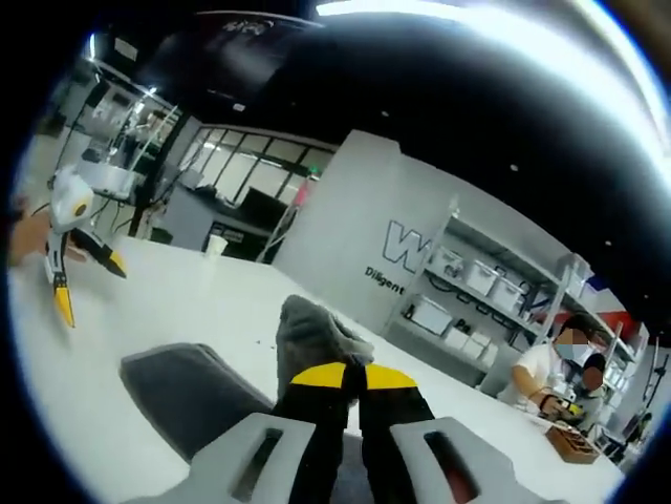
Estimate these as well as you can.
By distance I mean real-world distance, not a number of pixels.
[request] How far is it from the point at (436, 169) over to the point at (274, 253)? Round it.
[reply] 98 inches
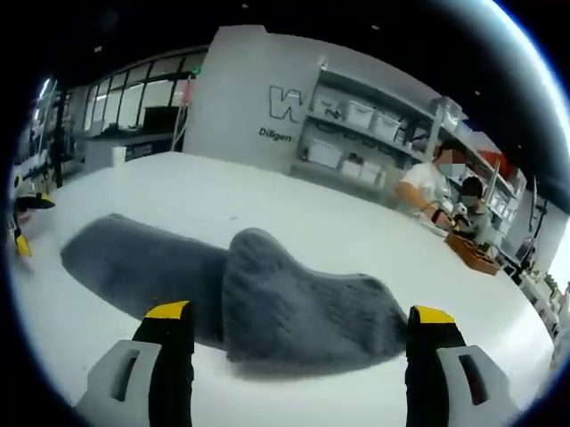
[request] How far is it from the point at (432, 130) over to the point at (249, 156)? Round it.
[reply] 97 inches
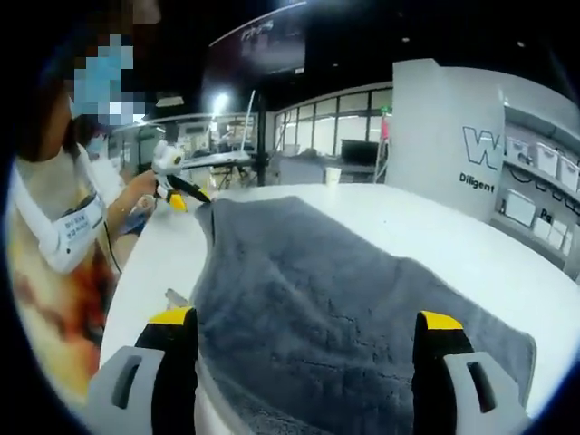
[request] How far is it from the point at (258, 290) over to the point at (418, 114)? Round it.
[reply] 117 inches
